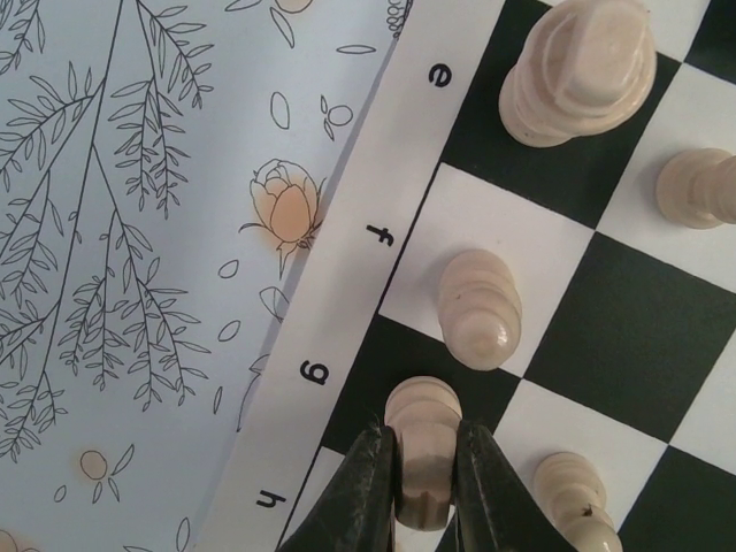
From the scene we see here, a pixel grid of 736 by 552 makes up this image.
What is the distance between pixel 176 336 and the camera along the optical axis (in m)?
0.130

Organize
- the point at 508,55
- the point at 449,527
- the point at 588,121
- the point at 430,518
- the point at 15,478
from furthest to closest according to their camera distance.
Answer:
the point at 15,478 → the point at 449,527 → the point at 508,55 → the point at 430,518 → the point at 588,121

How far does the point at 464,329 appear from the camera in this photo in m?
0.072

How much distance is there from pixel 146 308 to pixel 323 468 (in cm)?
6.0

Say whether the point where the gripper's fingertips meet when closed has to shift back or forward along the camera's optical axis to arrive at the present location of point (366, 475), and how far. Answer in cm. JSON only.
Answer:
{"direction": "back", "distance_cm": 2.3}

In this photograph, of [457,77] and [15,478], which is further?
[15,478]

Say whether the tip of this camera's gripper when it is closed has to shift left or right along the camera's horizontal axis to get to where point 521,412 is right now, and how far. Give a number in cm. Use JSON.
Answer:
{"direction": "right", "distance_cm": 2.5}

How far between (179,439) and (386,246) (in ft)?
0.249

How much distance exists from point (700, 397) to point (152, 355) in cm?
13.3

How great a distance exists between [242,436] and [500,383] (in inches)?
2.60

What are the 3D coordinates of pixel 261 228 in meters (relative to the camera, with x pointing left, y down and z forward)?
(0.025, -0.011, 0.121)

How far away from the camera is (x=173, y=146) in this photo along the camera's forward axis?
122mm

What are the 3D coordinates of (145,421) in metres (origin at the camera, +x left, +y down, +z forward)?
(0.058, 0.038, 0.136)

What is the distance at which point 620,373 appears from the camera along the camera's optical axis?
0.354ft

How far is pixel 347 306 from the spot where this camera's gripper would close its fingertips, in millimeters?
39

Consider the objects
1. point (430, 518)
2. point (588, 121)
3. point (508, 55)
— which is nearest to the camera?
point (588, 121)

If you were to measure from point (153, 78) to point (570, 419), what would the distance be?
126mm

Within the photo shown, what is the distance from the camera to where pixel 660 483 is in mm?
110

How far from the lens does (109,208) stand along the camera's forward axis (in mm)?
128

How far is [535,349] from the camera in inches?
4.36

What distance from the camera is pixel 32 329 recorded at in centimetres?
13.8

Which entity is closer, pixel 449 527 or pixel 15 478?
pixel 449 527

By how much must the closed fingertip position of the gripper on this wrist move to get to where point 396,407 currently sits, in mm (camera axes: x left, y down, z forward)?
(4, -5, 17)

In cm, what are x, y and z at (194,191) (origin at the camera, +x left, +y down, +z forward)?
(4.1, -2.0, 12.3)

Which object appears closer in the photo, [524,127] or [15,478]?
[524,127]

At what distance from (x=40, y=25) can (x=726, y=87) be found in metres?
0.154

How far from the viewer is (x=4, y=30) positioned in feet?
0.412
